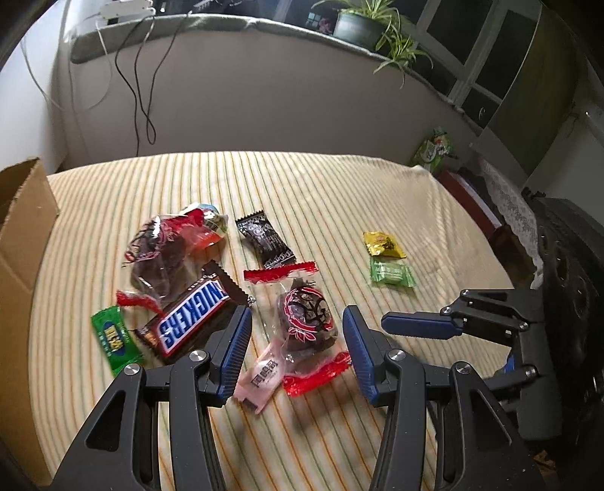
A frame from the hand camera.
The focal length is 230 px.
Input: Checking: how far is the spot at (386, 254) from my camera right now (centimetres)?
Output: That's 21.4 cm.
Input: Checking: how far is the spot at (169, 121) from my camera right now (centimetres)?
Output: That's 42.6 cm.
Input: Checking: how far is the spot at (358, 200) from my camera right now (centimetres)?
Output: That's 26.1 cm.
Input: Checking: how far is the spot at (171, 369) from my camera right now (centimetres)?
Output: That's 6.8 cm.
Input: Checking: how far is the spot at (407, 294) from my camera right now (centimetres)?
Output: That's 19.4 cm.
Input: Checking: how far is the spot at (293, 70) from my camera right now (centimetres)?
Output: That's 43.4 cm.
